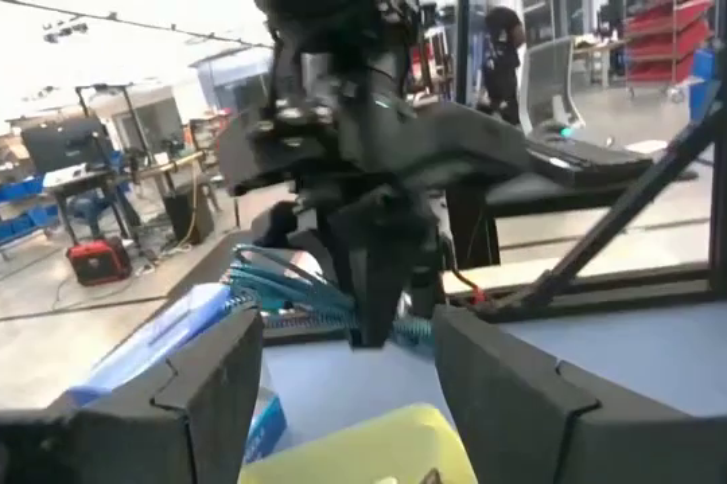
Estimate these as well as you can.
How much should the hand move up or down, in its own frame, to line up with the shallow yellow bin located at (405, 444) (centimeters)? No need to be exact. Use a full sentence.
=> In the end effector frame, the vertical misalignment between the approach axis and the shallow yellow bin is 28 centimeters down.
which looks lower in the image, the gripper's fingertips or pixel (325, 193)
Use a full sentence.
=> The gripper's fingertips are lower in the image.
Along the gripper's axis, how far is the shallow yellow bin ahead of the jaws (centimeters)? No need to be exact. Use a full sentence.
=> In the gripper's forward direction, the gap from the tips to the shallow yellow bin measures 24 centimeters.
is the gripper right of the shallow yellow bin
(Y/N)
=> N
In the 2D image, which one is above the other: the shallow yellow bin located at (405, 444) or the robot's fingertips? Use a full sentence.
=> The robot's fingertips appear above the shallow yellow bin located at (405, 444) in the 2D image.
